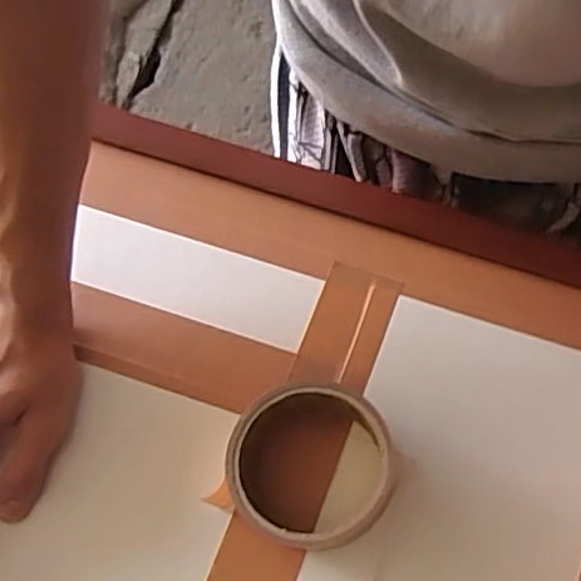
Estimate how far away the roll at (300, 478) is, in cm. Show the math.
Edge pixels: (224, 468), (397, 468)
Physical size ~ 9.7 cm
Size in pixels = 397 - 224 = 173 px
Focal length ~ 700 px
Depth = focal length * physical size / size in pixels = 700 * 9.7 / 173 = 39.2 cm
